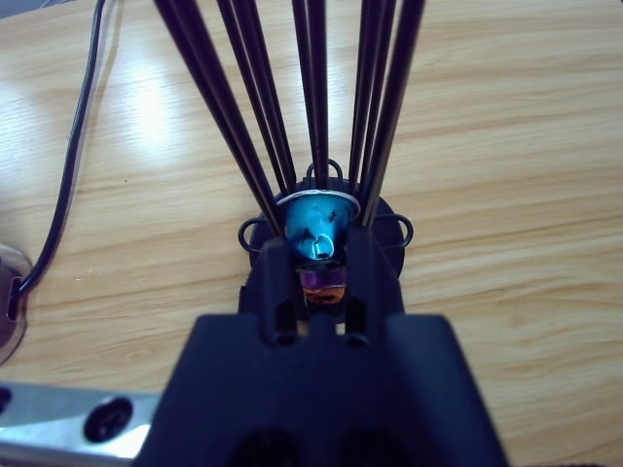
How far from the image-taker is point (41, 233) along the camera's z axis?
221 millimetres

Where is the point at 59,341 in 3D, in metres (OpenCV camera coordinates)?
(-0.177, 0.065, 0.193)

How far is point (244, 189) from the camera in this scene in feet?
0.76

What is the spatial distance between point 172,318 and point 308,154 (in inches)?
6.40

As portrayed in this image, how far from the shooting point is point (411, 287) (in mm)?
203

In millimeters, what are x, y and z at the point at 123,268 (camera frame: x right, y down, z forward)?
(-144, 15, 211)

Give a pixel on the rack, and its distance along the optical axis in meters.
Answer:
(326, 233), 0.101 meters

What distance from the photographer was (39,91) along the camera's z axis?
27.3cm

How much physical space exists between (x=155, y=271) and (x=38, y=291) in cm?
8.7

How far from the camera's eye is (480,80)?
26.7 cm

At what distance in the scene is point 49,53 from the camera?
292 millimetres

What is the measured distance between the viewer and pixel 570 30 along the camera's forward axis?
0.954 ft

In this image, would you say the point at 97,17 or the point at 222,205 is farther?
the point at 97,17

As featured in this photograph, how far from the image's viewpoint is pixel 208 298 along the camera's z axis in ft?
0.66

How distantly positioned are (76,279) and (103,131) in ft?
0.44

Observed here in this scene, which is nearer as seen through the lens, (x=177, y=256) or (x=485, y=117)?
(x=177, y=256)

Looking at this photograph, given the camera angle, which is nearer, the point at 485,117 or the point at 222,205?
the point at 222,205

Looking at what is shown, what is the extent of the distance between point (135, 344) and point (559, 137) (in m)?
0.37
